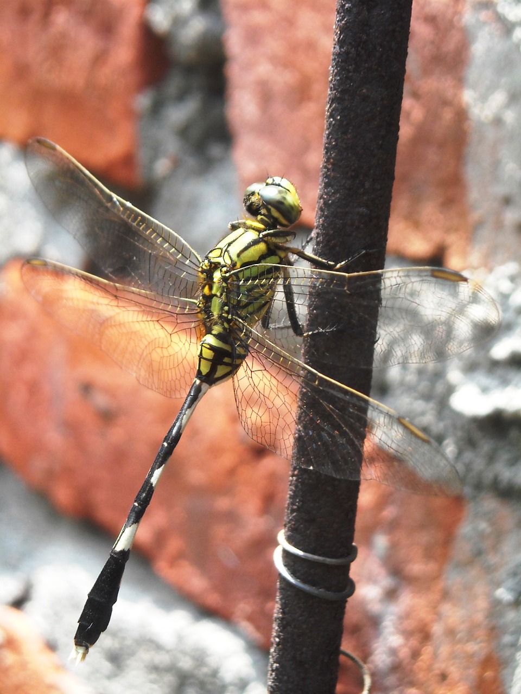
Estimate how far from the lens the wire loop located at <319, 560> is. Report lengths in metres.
0.086
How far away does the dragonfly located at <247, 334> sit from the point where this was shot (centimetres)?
10.9
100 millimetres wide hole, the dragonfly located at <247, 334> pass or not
Yes.
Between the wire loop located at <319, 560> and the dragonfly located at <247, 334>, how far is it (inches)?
1.2
